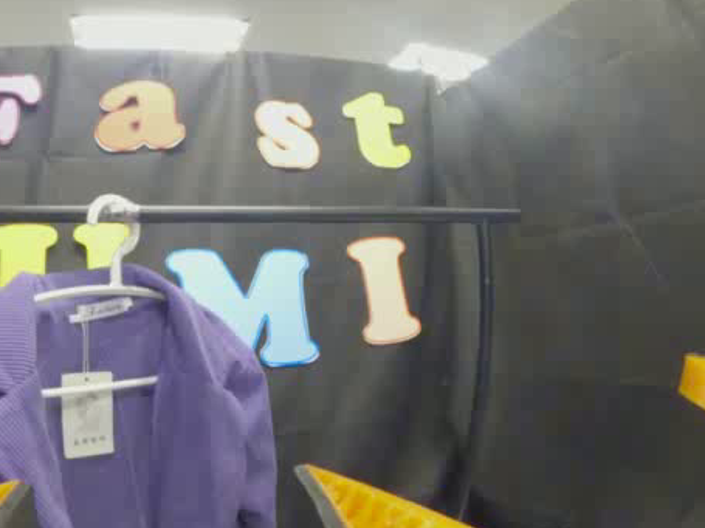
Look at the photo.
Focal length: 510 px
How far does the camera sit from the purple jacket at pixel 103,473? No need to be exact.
39 cm
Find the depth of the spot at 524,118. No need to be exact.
127 cm
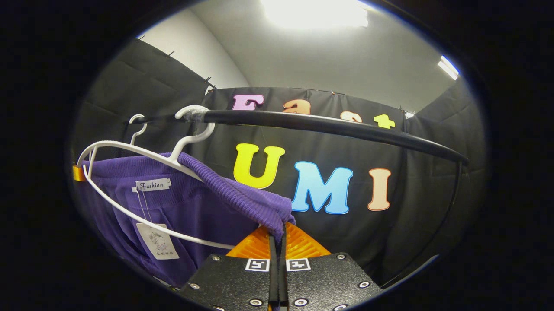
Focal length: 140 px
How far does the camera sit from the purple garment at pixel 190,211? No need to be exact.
15 cm
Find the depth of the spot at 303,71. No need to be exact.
208 cm
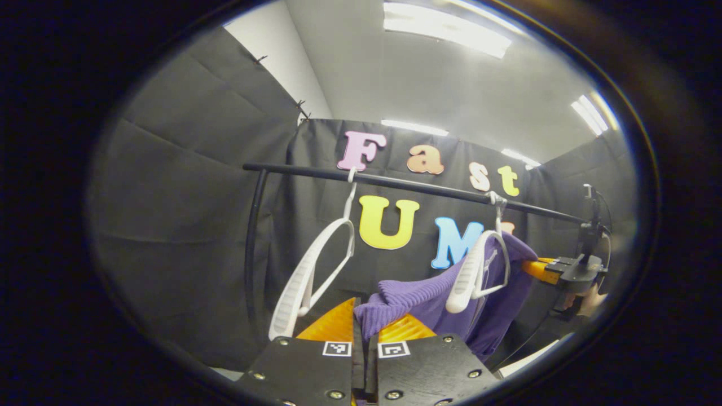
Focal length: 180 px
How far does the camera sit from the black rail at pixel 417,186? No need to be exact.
28 cm
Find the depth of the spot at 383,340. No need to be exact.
7 cm
